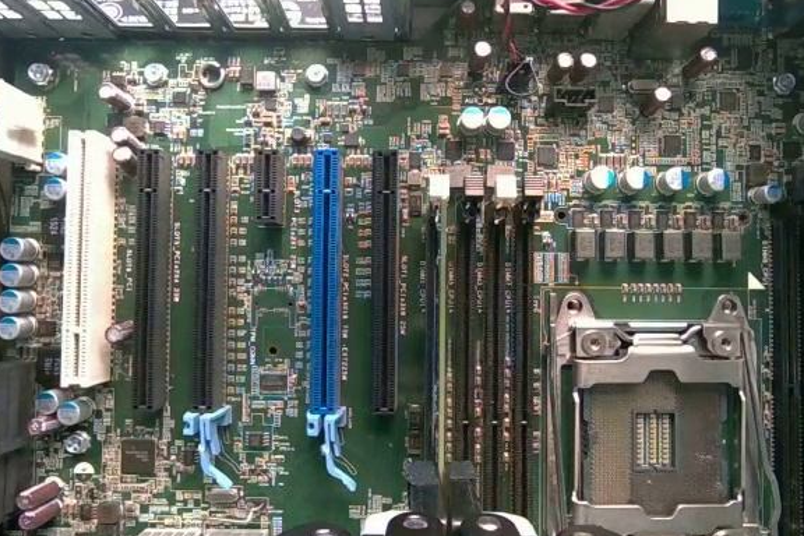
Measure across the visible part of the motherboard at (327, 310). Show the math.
Actual span ≈ 27.4 cm
Edge pixels: (6, 312), (772, 309)
Span in pixels = √((772 − 6)² + (312 − 309)²) = 766 px
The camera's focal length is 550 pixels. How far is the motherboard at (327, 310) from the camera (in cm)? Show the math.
Distance from the camera = focal length × actual span ÷ span in pixels = 550 × 27.4 ÷ 766 = 19.7 cm
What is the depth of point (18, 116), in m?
0.187
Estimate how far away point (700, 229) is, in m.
0.200
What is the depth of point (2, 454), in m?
0.179
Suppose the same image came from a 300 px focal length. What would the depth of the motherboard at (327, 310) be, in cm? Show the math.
Distance from the camera = focal length × actual span ÷ span in pixels = 300 × 27.4 ÷ 766 = 10.7 cm
